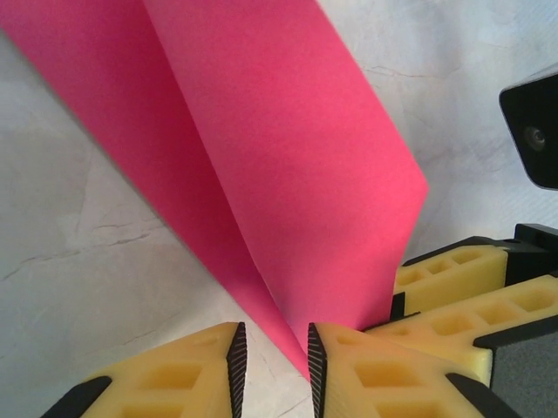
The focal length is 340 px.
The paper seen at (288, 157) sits 103 millimeters from the camera.
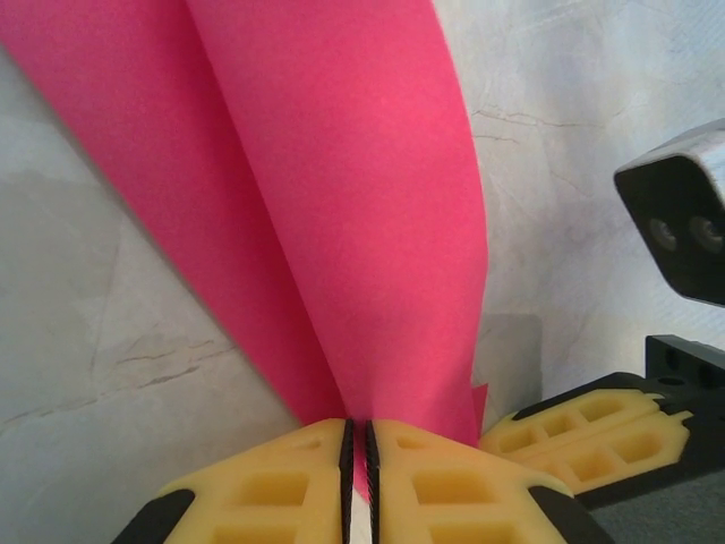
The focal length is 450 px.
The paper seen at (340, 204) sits 95 millimeters from the camera.
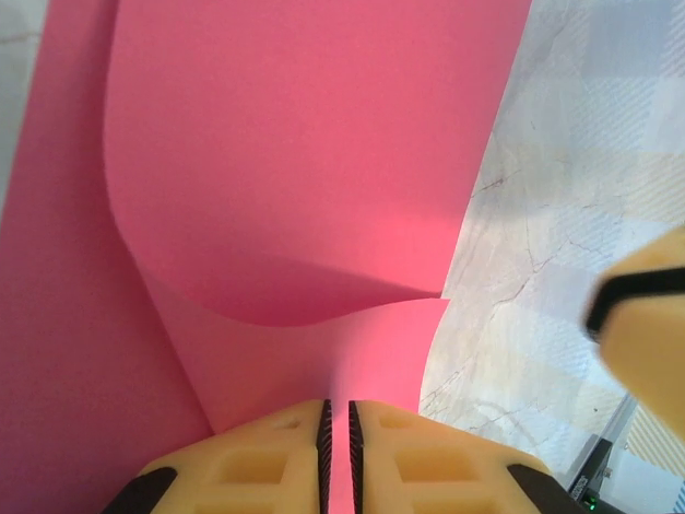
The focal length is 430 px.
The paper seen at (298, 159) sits 74 millimeters from the camera.
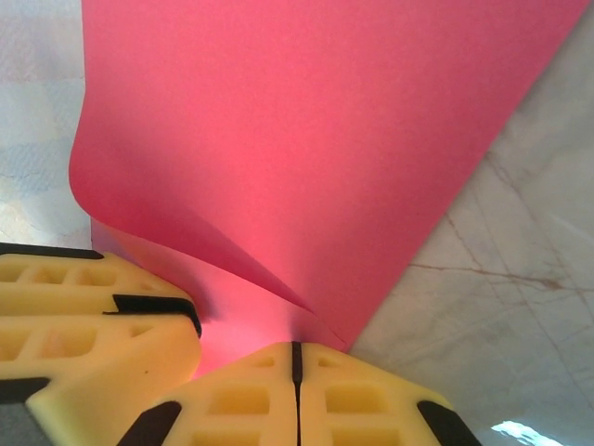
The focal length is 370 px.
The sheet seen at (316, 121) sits 66 millimeters from the camera.
